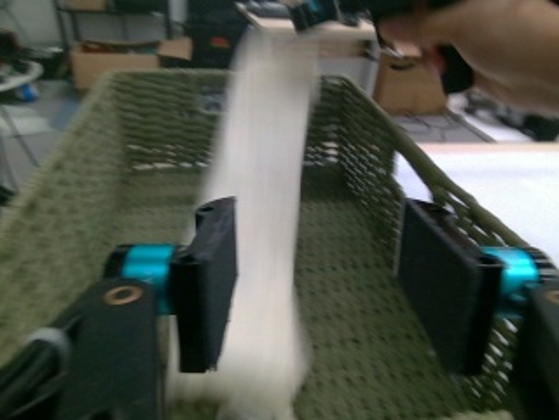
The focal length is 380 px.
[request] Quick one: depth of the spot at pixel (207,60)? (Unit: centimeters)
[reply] 263 cm or so.
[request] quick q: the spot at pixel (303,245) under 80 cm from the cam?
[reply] Yes
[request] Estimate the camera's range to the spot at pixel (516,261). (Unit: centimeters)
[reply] Roughly 7 cm from the viewpoint.
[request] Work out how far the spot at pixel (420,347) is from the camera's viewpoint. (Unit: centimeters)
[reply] I'd say 27 cm.
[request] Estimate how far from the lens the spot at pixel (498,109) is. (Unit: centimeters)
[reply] The spot at pixel (498,109) sits about 245 cm away.
